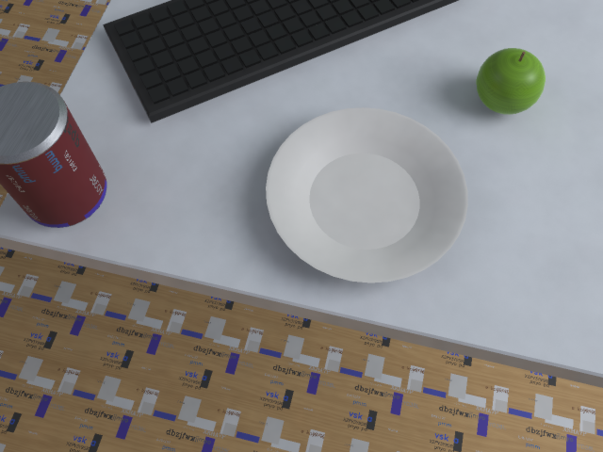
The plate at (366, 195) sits 529 mm from the camera.
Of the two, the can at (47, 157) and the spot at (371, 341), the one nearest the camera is the can at (47, 157).
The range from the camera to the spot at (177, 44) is 592 mm.
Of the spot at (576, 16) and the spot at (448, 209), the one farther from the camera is the spot at (576, 16).
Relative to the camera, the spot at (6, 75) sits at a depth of 1557 mm.
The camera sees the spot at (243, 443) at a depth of 1151 mm.
